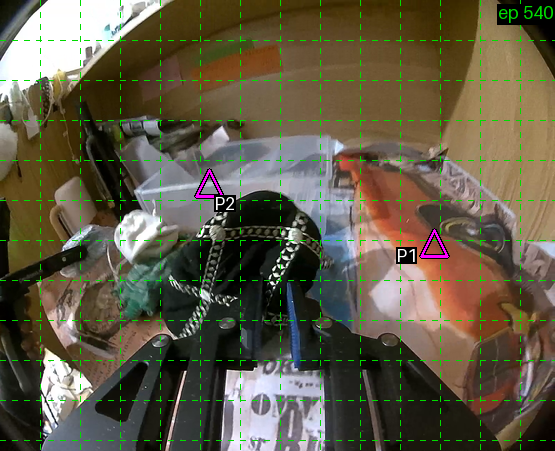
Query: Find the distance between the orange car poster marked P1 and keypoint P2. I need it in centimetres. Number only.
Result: 25.3
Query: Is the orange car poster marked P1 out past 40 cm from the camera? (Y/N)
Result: N
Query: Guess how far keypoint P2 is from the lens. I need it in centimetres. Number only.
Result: 22.4
